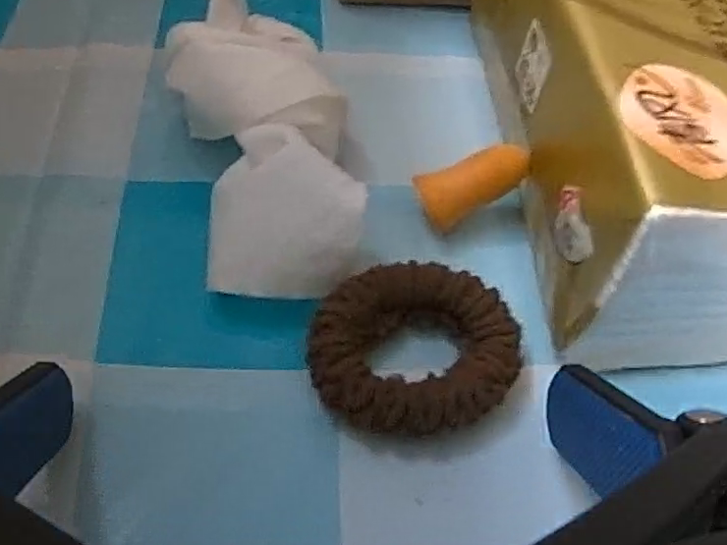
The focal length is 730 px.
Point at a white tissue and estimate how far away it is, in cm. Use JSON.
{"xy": [250, 80], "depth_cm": 17.9}
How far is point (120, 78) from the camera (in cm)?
22.3
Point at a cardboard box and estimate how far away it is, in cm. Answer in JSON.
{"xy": [724, 199], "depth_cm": 12.2}
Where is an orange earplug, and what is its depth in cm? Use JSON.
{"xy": [452, 190], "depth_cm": 18.0}
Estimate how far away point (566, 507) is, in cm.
14.2
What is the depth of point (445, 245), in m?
0.187
